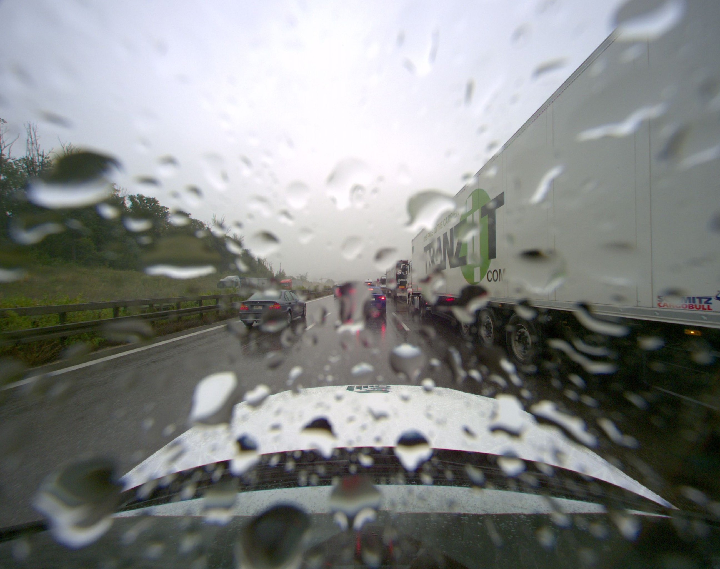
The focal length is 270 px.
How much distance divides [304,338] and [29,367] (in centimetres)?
558

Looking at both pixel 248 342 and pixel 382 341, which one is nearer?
pixel 248 342

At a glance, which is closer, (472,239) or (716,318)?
(716,318)

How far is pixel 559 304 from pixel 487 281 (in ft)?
7.01

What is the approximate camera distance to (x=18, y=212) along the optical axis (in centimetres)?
4584

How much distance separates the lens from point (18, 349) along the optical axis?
233 inches

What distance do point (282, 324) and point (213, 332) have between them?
233 cm

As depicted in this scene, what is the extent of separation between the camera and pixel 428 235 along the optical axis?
10953 mm

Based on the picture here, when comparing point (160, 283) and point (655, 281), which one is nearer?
point (655, 281)

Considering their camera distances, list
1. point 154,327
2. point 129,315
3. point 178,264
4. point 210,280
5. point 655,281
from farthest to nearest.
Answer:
point 178,264 > point 210,280 > point 154,327 > point 129,315 > point 655,281

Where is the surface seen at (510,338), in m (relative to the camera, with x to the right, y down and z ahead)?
(2.36, 0.88, 4.35)

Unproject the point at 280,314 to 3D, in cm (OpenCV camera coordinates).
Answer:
(-300, 111, 962)

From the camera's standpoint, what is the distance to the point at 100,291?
107ft

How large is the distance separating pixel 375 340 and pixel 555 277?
35.3 feet

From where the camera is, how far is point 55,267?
3670 centimetres

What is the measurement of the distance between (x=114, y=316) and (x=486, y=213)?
1104cm

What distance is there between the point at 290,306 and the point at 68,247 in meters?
75.2

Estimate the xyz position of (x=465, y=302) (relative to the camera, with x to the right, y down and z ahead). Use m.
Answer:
(2.50, 0.50, 6.75)

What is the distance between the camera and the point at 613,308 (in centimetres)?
271

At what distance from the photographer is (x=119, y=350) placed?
262 inches

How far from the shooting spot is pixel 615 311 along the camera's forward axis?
267cm

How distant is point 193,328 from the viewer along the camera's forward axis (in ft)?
34.2

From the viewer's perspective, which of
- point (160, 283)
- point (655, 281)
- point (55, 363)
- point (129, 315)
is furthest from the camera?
point (160, 283)
